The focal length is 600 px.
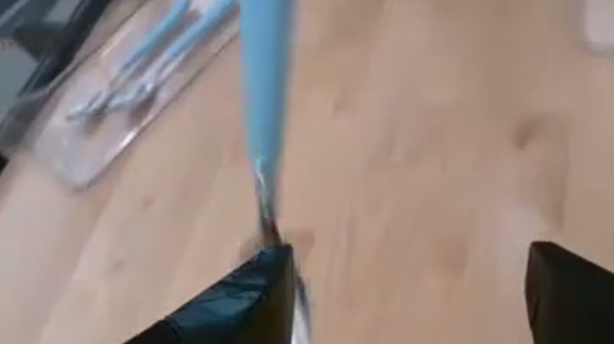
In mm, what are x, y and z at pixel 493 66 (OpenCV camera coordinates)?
(118, -66, 367)

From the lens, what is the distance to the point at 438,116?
1.192 ft

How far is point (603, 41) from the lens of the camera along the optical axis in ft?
1.10

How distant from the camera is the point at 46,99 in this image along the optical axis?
0.59m

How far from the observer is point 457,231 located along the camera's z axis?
0.31 metres

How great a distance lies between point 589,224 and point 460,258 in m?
0.07

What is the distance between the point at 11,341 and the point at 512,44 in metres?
0.39

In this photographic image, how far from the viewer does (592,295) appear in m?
0.08

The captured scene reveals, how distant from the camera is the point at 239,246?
14.82 inches

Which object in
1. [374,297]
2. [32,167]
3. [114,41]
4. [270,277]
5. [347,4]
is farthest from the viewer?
[114,41]

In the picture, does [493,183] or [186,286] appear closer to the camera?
[493,183]

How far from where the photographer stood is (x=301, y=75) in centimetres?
44.8

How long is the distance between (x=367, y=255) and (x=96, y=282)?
0.20 metres

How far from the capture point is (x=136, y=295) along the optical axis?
0.39 m

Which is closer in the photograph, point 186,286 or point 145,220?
point 186,286

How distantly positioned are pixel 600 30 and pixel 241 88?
26.2 centimetres

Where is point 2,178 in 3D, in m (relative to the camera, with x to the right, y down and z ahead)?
(-0.275, 0.006, 0.555)

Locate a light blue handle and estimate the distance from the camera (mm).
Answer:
(261,21), 142 mm
